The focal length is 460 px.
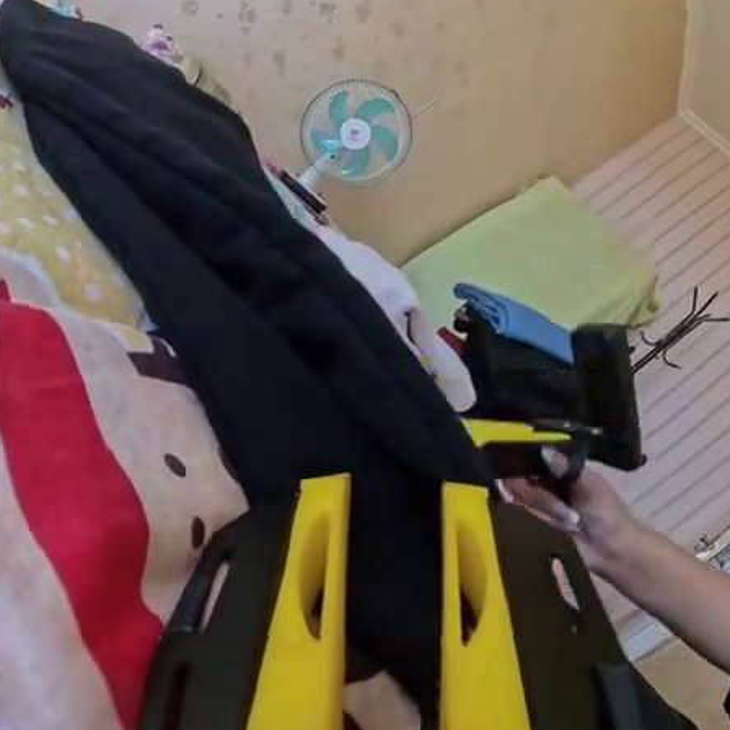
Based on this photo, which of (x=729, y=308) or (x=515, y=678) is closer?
(x=515, y=678)

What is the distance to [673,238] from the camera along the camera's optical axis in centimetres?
252.3

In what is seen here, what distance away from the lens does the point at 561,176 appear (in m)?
2.787

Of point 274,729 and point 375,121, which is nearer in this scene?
point 274,729

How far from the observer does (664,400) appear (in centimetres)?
224.0

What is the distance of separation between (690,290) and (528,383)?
7.477 feet

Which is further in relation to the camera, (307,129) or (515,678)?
(307,129)

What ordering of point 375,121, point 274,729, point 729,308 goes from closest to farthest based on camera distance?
point 274,729 → point 375,121 → point 729,308

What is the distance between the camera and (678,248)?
2.491 metres

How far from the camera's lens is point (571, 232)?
2528mm

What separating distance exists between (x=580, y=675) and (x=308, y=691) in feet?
0.155

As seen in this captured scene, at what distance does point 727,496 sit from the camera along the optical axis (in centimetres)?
196.0

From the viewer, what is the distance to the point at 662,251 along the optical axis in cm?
252.1

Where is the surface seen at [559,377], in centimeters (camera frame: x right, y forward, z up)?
(38.5, 87.3, -1.1)

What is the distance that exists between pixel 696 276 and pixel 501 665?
10.255 feet

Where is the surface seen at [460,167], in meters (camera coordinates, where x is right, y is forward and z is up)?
(0.476, 2.363, 1.068)

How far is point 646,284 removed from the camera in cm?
231.7

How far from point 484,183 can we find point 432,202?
1.125 ft

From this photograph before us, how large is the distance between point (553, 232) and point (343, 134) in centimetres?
149.3

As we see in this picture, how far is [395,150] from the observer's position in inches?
64.70

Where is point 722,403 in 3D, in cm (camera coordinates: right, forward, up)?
(198.7, 211.1, -9.1)

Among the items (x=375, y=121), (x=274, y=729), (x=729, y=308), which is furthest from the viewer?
(x=729, y=308)
